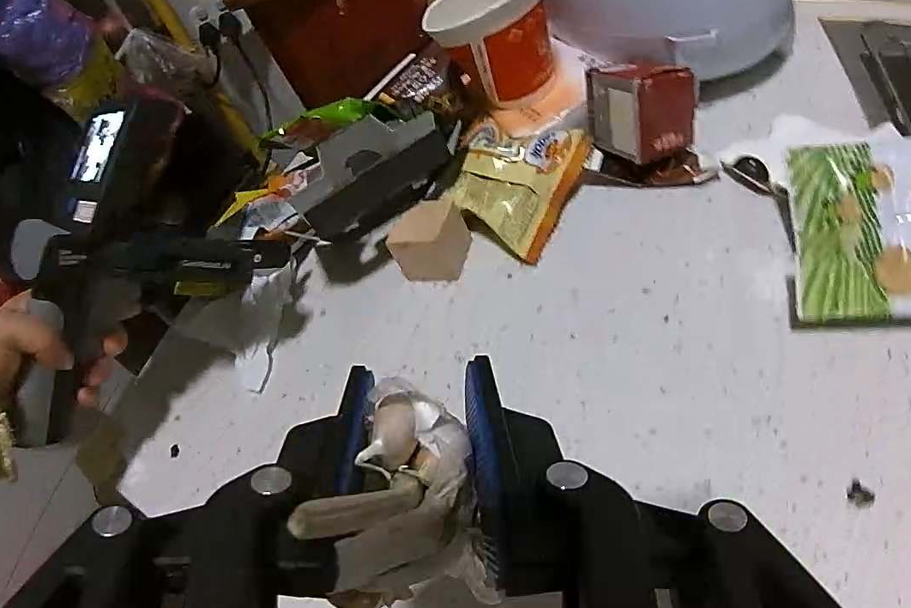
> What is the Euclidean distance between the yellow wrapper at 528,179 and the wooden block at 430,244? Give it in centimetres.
7 centimetres
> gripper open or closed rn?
Partly open, around the garlic
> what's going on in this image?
A black two-jaw gripper has a garlic bulb between its jaws above a white surface cluttered with food packets, boxes and a red and white tub, while a hand at the left holds a dark device with a lit screen.
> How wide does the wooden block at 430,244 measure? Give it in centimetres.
5 centimetres
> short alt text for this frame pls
Gripper holding garlic over a cluttered white counter
